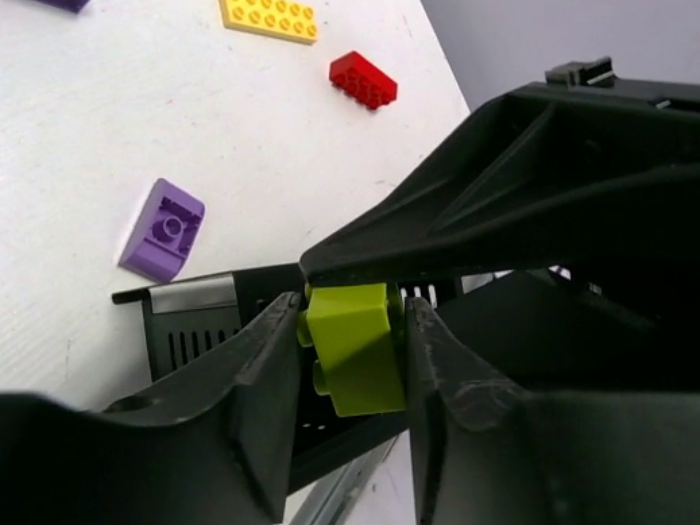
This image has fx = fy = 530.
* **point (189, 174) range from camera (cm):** 37.8
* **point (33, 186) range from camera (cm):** 30.5
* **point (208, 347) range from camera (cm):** 28.1
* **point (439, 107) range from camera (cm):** 63.5
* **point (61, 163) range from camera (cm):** 31.7
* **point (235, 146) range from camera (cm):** 41.0
